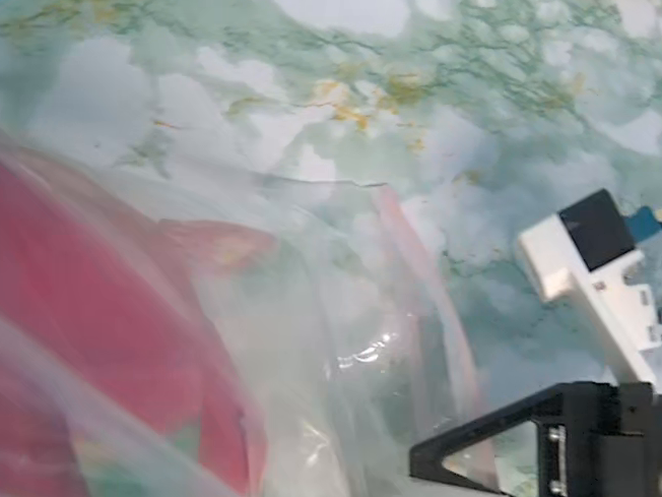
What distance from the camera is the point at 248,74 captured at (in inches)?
13.47

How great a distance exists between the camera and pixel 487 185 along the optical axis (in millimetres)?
398

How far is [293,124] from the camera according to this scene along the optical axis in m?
0.348

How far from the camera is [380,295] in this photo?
13.72 inches

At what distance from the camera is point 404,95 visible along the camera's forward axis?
38.2 centimetres

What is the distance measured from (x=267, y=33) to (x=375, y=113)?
6.5 centimetres

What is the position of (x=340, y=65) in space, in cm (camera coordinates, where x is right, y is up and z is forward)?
(0.8, 8.6, 36.7)

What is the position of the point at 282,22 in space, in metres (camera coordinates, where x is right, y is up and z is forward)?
(-0.021, 0.102, 0.356)

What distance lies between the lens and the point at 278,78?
0.350 meters

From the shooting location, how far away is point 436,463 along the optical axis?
11.61 inches

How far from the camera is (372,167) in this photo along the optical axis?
0.364 meters

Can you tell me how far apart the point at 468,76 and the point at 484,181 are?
0.189 ft

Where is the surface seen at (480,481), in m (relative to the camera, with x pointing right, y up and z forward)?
(0.072, -0.103, 0.306)

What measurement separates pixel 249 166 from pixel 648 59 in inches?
12.72

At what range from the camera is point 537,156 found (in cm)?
42.1
